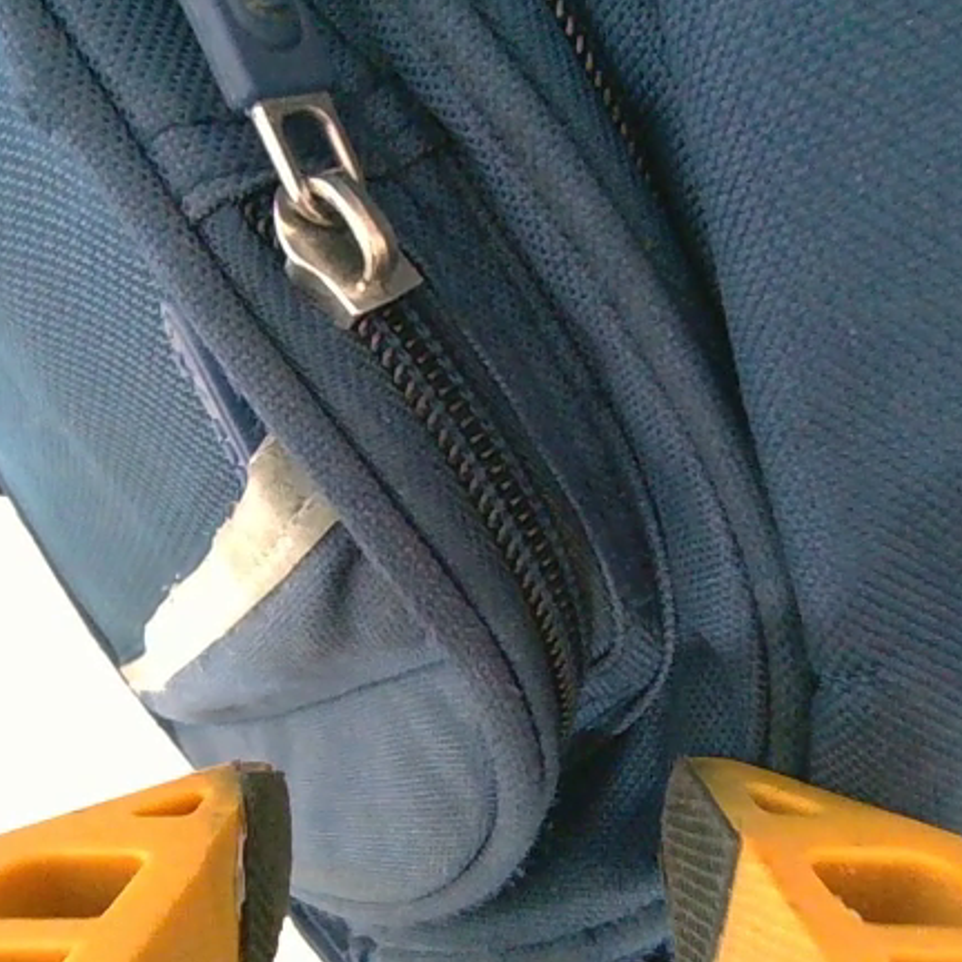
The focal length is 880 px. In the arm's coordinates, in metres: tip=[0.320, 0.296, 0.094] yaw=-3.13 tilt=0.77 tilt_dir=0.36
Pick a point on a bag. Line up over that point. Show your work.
Bag: at (680, 368)
Where the gripper would land: (491, 789)
Offset right in the image: about 0.003 m
Offset up in the image: about 0.044 m
Image right, in the arm's axes = (cos(yaw), sin(yaw)) = (cos(-3.13), sin(-3.13)) = (-1.000, -0.012)
Image up, in the arm's axes = (-sin(yaw), cos(yaw)) = (0.012, -1.000)
Move = offset right * image right + offset up * image up = 0.003 * (-1.000, -0.012) + 0.044 * (0.012, -1.000) = (-0.002, -0.044) m
New position = tip + move = (0.320, 0.296) + (-0.002, -0.044) = (0.318, 0.252) m
Distance to move = sqrt((-0.002)^2 + (-0.044)^2) = 0.044 m
Lined up to begin with (within 0.02 m)? 0.044 >= 0.02, so no
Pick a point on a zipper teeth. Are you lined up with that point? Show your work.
Zipper teeth: at (406, 350)
Where the gripper would land: (491, 789)
Offset right in the image: about -0.016 m
Offset up in the image: about 0.045 m
Image right, in the arm's axes = (cos(yaw), sin(yaw)) = (cos(-3.13), sin(-3.13)) = (-1.000, -0.012)
Image up, in the arm's axes = (-sin(yaw), cos(yaw)) = (0.012, -1.000)
Move = offset right * image right + offset up * image up = -0.016 * (-1.000, -0.012) + 0.045 * (0.012, -1.000) = (0.017, -0.045) m
New position = tip + move = (0.320, 0.296) + (0.017, -0.045) = (0.337, 0.251) m
Distance to move = sqrt(0.017^2 + (-0.045)^2) = 0.048 m
Lined up (within 0.02 m)? 0.048 >= 0.02, so no
